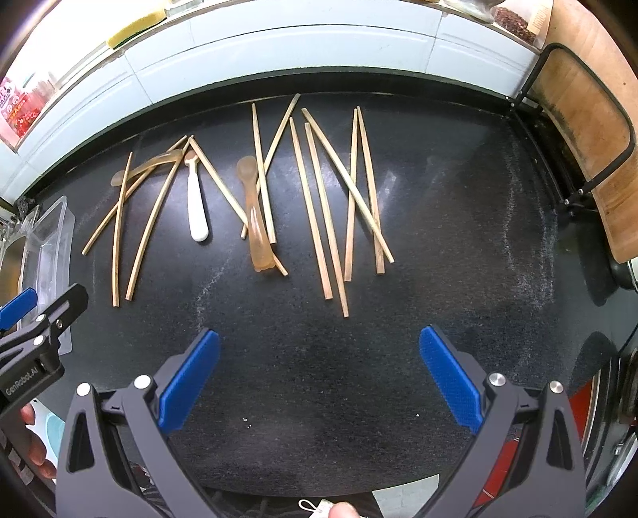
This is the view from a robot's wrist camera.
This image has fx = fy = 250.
For the log: distance between the spot at pixel (501, 221) and the chopsticks @ (309, 207)?
A) 32.3 cm
B) 22.0 cm
C) 15.0 cm
D) 47.4 cm
-> B)
Answer this for the image: the spot at pixel (432, 128) closer to the camera than the chopsticks @ (309, 207)?
A) Yes
B) No
-> B)
Please report the distance between the lens and the spot at pixel (172, 304).
A) 7.8 cm
B) 12.5 cm
C) 32.0 cm
D) 20.0 cm
-> D)
what depth is the spot at pixel (288, 309) at
A) 41.9 cm
B) 19.9 cm
-> B)
farther from camera: the spot at pixel (270, 413) than the spot at pixel (221, 250)?
A) Yes
B) No
-> B)
Tell me how far into the scene the spot at pixel (298, 213) sits, measured from the camera.
A) 13.3 cm
B) 22.7 cm
-> B)
At what distance from the camera does the spot at pixel (501, 221) appear?
A) 22.5 cm
B) 85.7 cm
C) 167.2 cm
D) 44.0 cm
-> A)
what is distance between the spot at pixel (432, 128) and the spot at pixel (288, 309)
A) 29.1 cm
B) 53.0 cm
-> A)
